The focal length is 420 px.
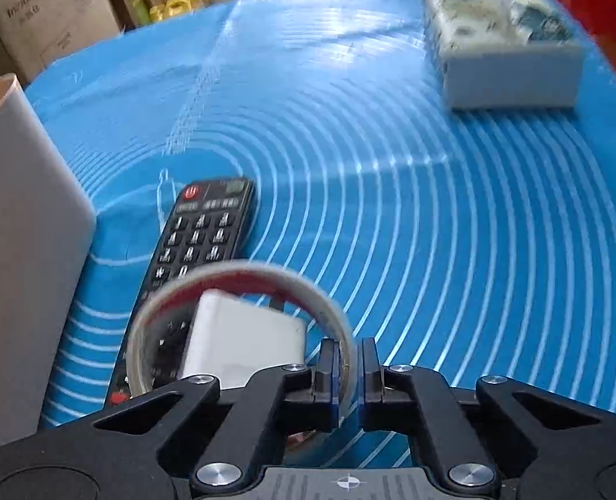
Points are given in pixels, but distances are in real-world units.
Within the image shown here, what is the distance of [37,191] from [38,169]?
0.012 m

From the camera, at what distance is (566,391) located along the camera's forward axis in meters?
0.146

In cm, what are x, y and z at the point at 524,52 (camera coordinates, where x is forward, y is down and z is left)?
(20.8, -11.7, -12.4)

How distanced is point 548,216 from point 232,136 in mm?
209

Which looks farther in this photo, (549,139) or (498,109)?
(498,109)

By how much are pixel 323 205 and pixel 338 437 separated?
12.4 centimetres

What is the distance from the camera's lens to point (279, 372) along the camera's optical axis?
0.098m

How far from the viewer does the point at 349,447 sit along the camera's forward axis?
0.157 meters

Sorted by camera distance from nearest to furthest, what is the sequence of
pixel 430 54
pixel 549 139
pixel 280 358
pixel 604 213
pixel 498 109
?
1. pixel 280 358
2. pixel 604 213
3. pixel 549 139
4. pixel 498 109
5. pixel 430 54

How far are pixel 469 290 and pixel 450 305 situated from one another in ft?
0.039

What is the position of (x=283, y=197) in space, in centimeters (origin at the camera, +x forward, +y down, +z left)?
(24.3, -3.0, 1.4)

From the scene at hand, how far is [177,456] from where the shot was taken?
0.069 m

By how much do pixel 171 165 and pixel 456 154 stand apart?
0.625 feet

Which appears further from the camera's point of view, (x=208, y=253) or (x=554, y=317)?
(x=208, y=253)

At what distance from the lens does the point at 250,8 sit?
431mm

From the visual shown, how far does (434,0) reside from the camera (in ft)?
0.844

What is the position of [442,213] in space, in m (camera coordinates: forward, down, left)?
(0.212, -0.019, -0.069)

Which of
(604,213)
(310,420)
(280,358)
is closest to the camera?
(310,420)

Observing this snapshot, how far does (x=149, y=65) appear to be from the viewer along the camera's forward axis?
40.5 centimetres

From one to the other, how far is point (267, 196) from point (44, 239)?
5.20 inches

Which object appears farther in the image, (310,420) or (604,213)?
(604,213)

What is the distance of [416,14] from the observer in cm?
34.6

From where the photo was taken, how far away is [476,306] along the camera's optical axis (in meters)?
0.179
